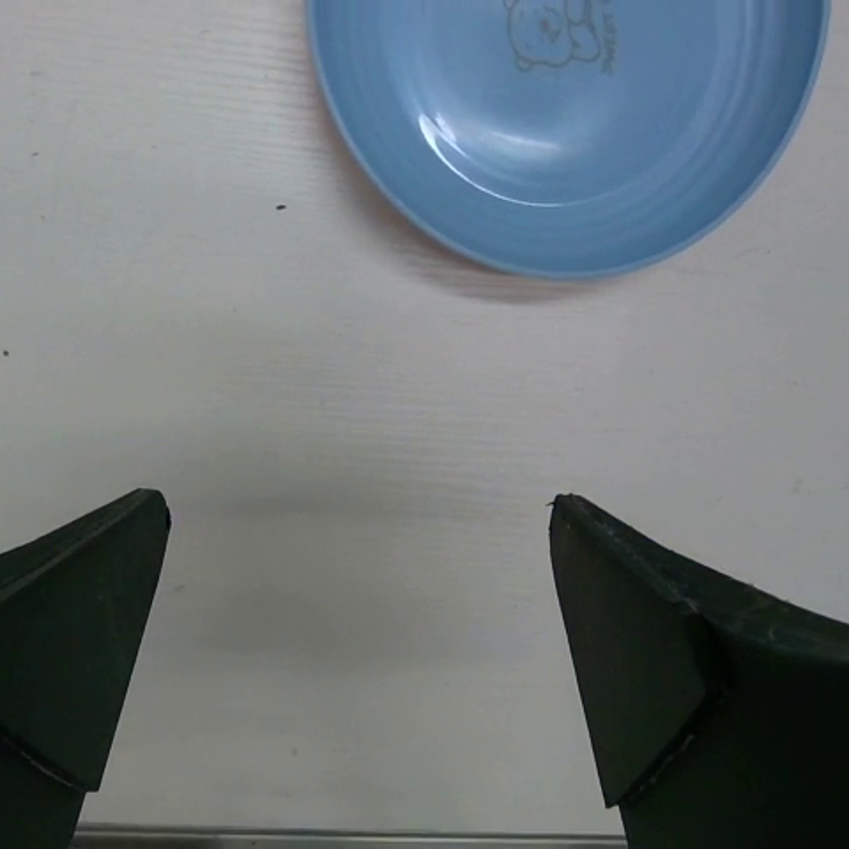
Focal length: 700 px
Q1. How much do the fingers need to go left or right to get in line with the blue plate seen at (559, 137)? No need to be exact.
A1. right by 80 millimeters

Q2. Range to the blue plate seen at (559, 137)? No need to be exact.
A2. 292 millimeters

